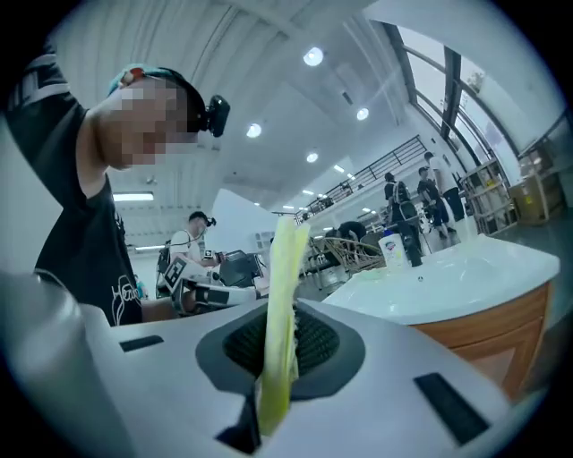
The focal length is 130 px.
<question>How far does the camera sit from the spot at (353, 207)?
(a) 9.5 m
(b) 5.7 m</question>
<answer>(b)</answer>
<question>Quick one: depth of the spot at (184, 158)?
(a) 0.9 m
(b) 1.6 m
(c) 2.8 m</question>
<answer>(b)</answer>
<question>Is the spot at (237, 241) in front of the spot at (303, 212), as seen from the camera?
(a) No
(b) Yes</question>
<answer>(b)</answer>
<question>what is distance of the spot at (303, 218) to the camera
(a) 7.3 m
(b) 4.2 m</question>
<answer>(a)</answer>
<question>Checking: how far is the spot at (179, 258) from the spot at (303, 213)?
(a) 2.5 m
(b) 4.2 m
(c) 7.1 m
(d) 11.8 m</question>
<answer>(c)</answer>
